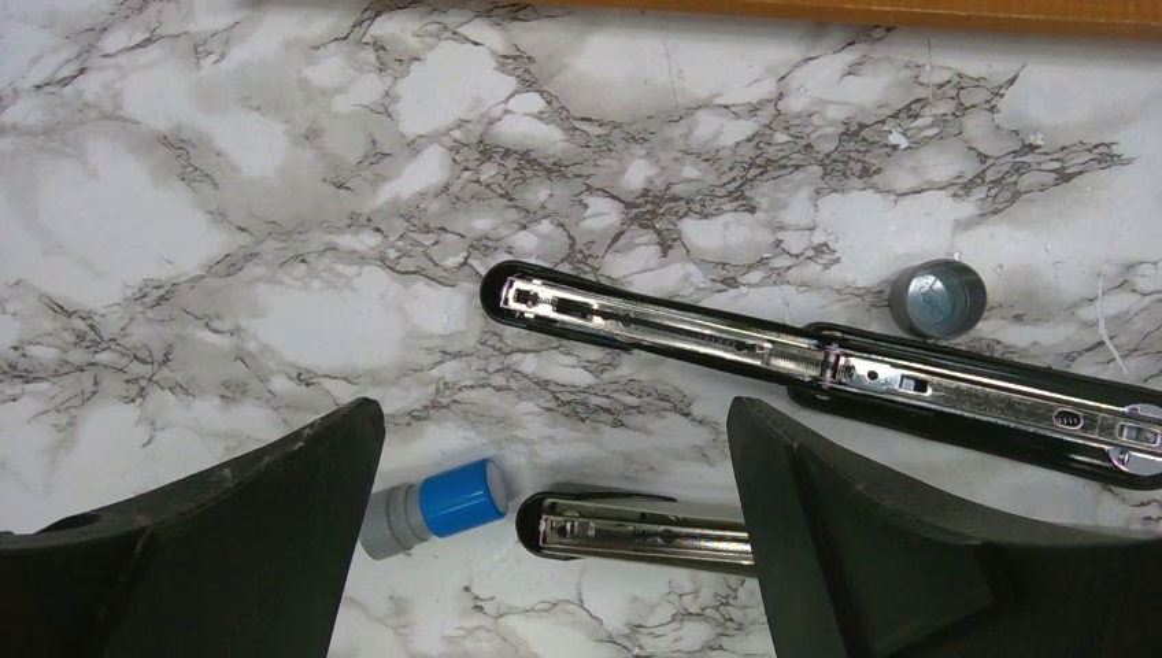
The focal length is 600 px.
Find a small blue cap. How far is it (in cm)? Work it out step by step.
Position in the image: (462, 494)
Endpoints: (422, 512), (503, 484)
Size in the image = sqrt((503 - 422)^2 + (512 - 484)^2) = 86 px
Actual size ≈ 3.5 cm
Distance = focal length * actual size / size in the image = 600 * 3.5 / 86 = 24.4 cm
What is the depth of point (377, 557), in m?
0.255
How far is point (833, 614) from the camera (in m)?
0.092
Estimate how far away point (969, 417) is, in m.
0.223
